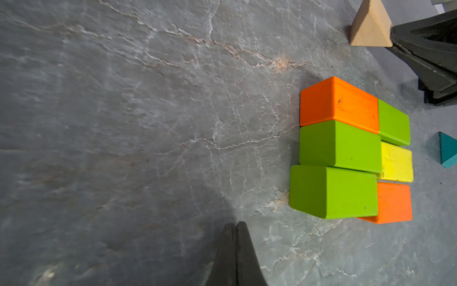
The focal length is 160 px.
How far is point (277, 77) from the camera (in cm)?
12.9
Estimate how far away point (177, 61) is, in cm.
9.5
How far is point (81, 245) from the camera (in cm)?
7.0
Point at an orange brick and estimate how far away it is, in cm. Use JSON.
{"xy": [332, 99], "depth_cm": 11.0}
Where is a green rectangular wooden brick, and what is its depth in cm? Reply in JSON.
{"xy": [394, 120], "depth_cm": 14.4}
